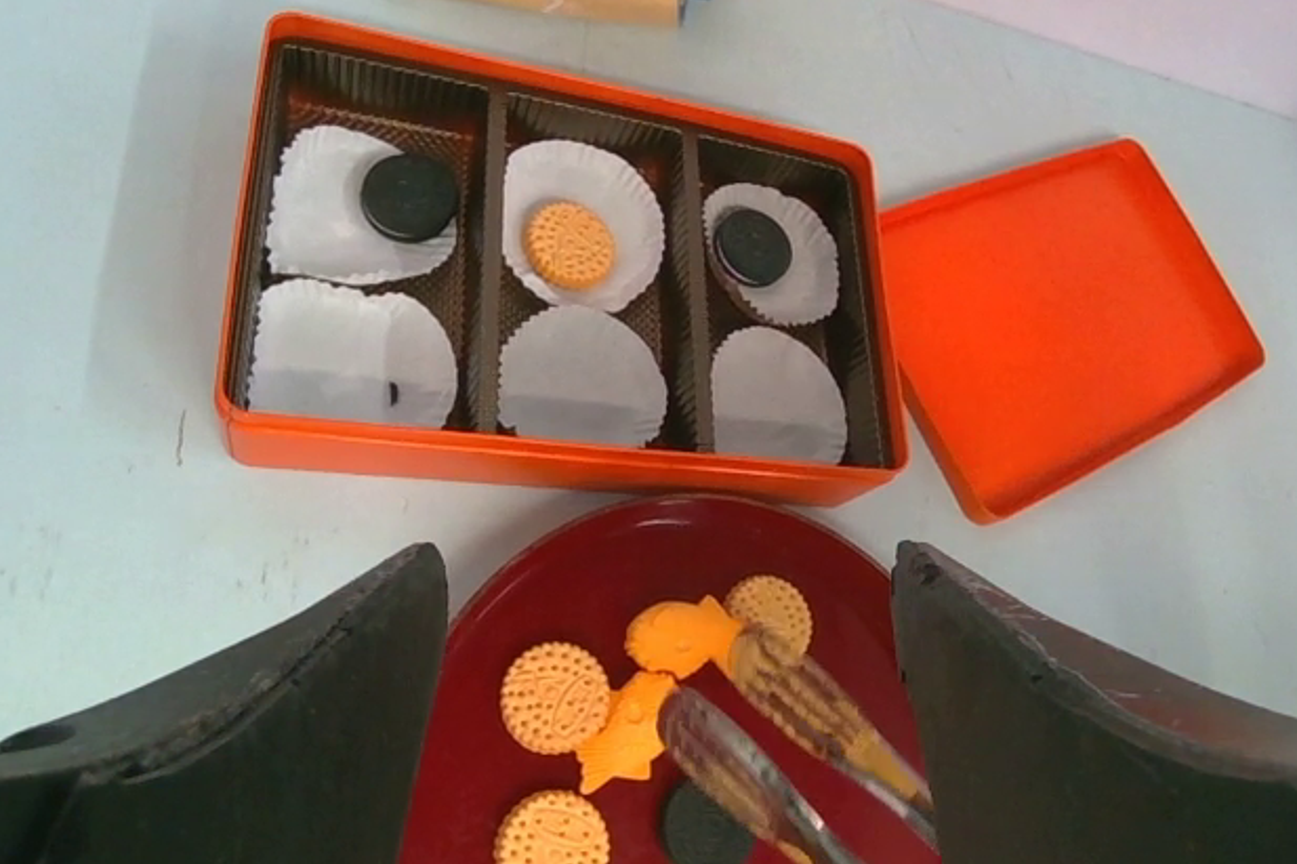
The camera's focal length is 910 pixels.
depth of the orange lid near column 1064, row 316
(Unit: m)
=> 0.620 metres
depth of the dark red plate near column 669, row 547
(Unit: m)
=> 0.452 metres
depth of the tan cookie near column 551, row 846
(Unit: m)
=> 0.381 metres
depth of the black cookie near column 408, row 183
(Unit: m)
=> 0.449 metres
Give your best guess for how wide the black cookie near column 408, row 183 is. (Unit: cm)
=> 4.6 centimetres
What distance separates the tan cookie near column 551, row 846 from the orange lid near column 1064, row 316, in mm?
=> 477 millimetres
